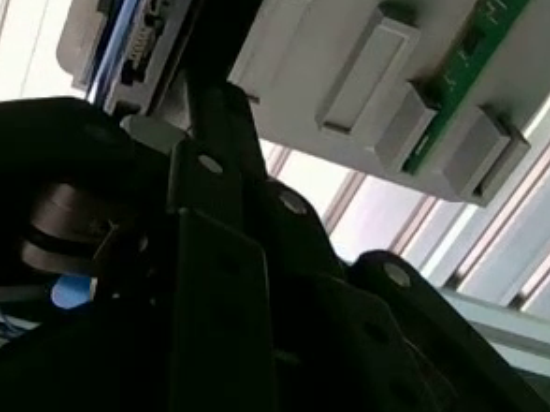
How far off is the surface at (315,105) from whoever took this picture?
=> 13.0 in
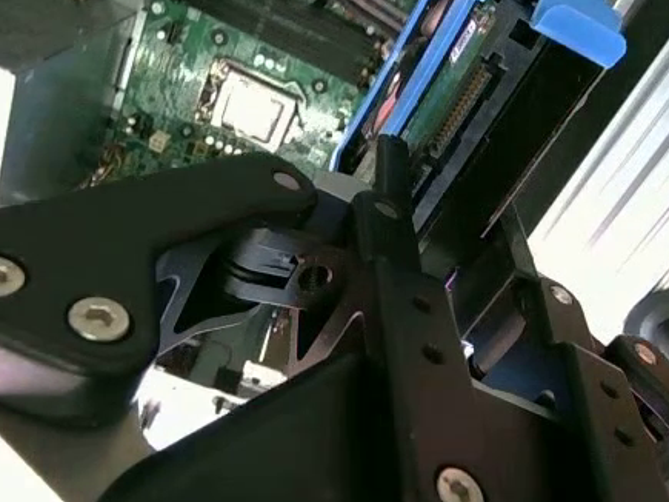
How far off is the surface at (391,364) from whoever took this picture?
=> 3.1 in
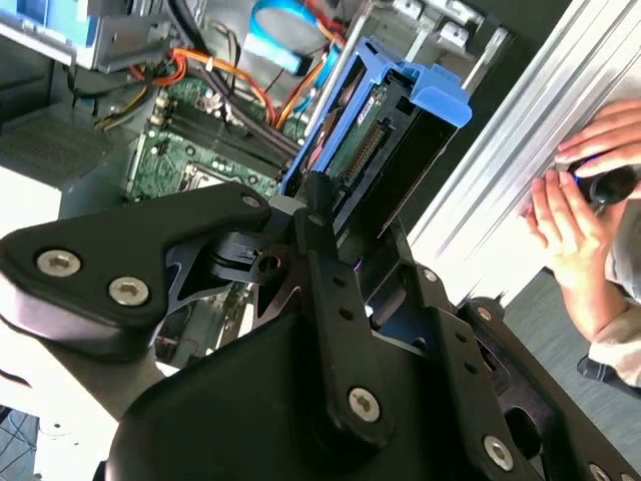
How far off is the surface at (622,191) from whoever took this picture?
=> 16.1 in
